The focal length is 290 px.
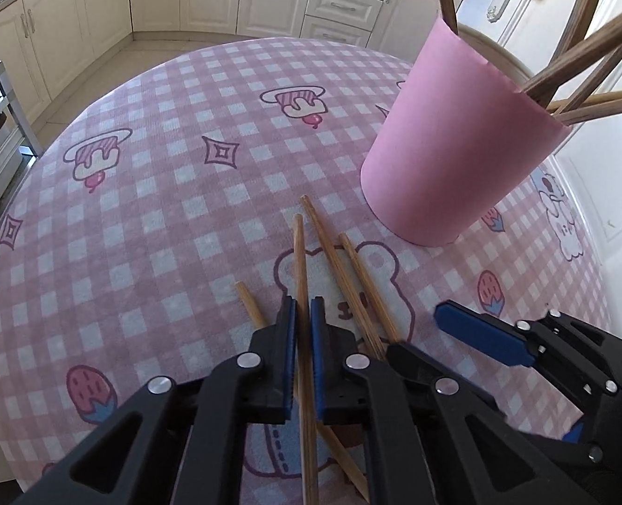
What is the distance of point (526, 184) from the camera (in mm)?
227

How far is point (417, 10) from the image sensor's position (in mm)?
1073

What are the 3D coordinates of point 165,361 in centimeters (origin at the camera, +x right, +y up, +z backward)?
(-6.3, -4.8, -10.7)

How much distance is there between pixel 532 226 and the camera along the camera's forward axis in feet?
0.66

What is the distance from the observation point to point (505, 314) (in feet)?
0.51

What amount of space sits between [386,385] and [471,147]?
93mm

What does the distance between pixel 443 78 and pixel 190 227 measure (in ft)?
0.44

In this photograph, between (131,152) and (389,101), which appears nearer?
(131,152)

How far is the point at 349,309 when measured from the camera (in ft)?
0.45

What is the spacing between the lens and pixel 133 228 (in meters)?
0.13

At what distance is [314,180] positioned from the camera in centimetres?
16.5

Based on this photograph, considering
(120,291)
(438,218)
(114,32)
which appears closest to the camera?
(120,291)

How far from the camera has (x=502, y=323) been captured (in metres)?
0.11

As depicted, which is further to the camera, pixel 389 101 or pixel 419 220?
pixel 389 101

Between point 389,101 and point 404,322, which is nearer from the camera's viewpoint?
point 404,322

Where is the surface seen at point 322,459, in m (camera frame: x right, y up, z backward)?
(0.006, -0.092, -0.103)

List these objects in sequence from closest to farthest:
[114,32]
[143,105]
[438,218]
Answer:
[438,218] → [143,105] → [114,32]

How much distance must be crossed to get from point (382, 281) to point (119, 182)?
15.8 centimetres

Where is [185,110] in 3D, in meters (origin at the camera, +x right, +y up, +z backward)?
(-0.088, 0.099, -0.170)

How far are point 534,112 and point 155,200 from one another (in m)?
0.18

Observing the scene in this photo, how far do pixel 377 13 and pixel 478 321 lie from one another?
172.1cm

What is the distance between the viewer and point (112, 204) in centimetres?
13.0

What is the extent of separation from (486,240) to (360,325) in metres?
0.12
